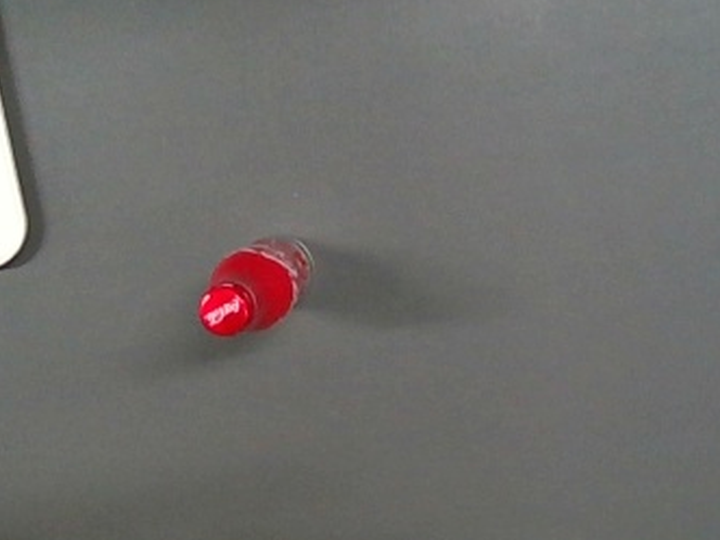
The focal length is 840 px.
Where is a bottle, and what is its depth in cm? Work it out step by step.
Position in the image: (256, 285)
Edge pixels: (237, 251), (274, 325)
Size in the image = sqrt((274 - 237)^2 + (325 - 251)^2) = 83 px
True size ≈ 4.9 cm
Depth = focal length * true size / size in the image = 840 * 4.9 / 83 = 49.6 cm
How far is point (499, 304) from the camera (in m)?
0.626
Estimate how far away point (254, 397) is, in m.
0.638
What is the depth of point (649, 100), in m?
0.600
